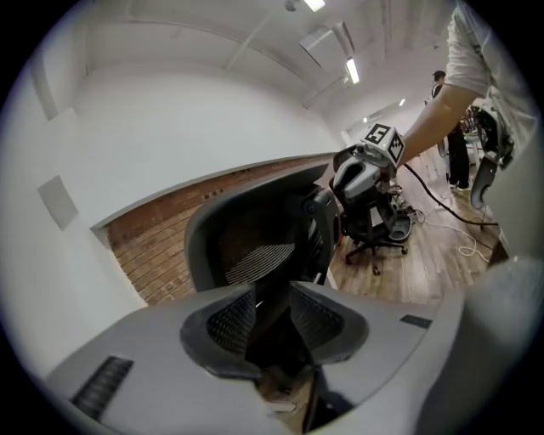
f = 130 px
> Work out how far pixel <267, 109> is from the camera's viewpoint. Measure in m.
About 1.595m.
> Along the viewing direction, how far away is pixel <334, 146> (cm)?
About 341.0cm.
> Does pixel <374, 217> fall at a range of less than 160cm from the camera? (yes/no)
Yes.
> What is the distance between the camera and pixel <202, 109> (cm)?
About 91.0cm.
